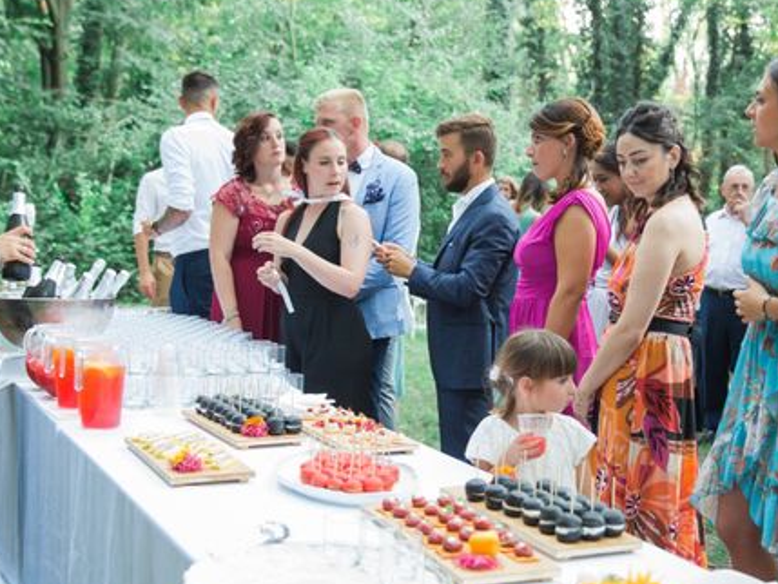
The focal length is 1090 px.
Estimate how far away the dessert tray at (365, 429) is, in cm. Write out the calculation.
Edge pixels: (302, 417), (416, 448)
Actual size ~ 29.6 cm
Apparent size = sqrt((416 - 302)**2 + (448 - 417)**2) = 118 px
Depth = focal length * actual size / apparent size = 1090 * 29.6 / 118 = 273.4 cm
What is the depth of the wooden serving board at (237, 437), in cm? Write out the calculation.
Edge pixels: (182, 414), (301, 440)
Actual size ~ 30.0 cm
Apparent size = sqrt((301 - 182)**2 + (440 - 414)**2) = 122 px
Depth = focal length * actual size / apparent size = 1090 * 30.0 / 122 = 268.0 cm
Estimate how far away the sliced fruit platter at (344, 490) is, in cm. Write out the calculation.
Edge pixels: (278, 471), (413, 488)
Actual size ~ 27.8 cm
Apparent size = sqrt((413 - 278)**2 + (488 - 471)**2) = 136 px
Depth = focal length * actual size / apparent size = 1090 * 27.8 / 136 = 222.8 cm
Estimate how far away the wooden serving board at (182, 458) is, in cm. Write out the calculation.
Edge pixels: (126, 440), (252, 476)
Actual size ~ 28.1 cm
Apparent size = sqrt((252 - 126)**2 + (476 - 440)**2) = 131 px
Depth = focal length * actual size / apparent size = 1090 * 28.1 / 131 = 233.8 cm
